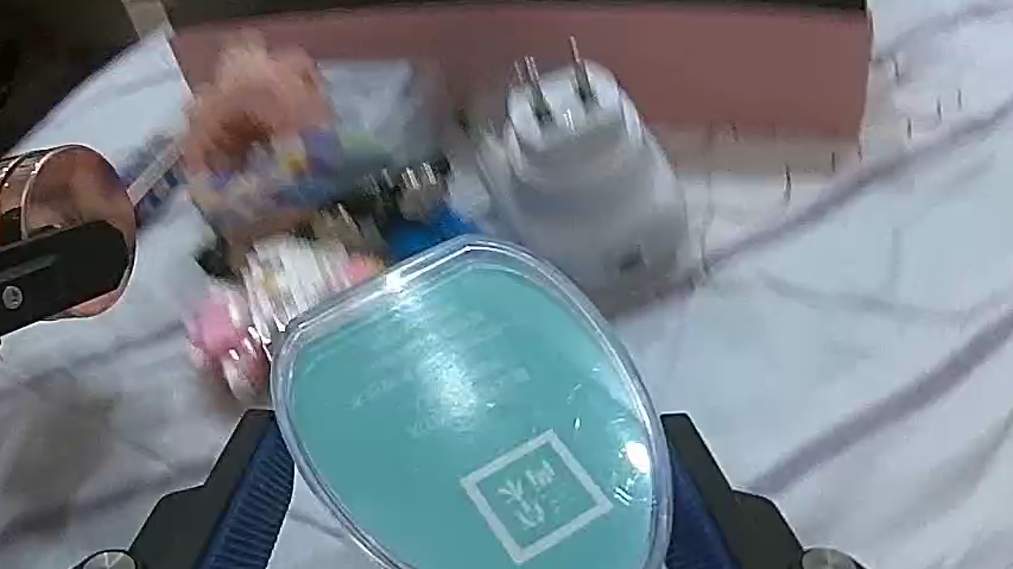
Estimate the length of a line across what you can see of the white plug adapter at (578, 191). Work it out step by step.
True size ≈ 7.0 cm
Edge pixels: (509, 87), (649, 299)
Apparent size = √((649 - 509)² + (299 - 87)²) = 254 px
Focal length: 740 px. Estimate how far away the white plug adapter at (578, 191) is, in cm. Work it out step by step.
Distance from the camera = focal length × true size / apparent size = 740 × 7.0 / 254 = 20.4 cm
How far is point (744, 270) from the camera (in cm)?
19.8
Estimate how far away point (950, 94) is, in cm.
23.5
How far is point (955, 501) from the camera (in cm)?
13.0
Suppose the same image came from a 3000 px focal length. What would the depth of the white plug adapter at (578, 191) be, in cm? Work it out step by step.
Distance from the camera = focal length × true size / apparent size = 3000 × 7.0 / 254 = 82.7 cm
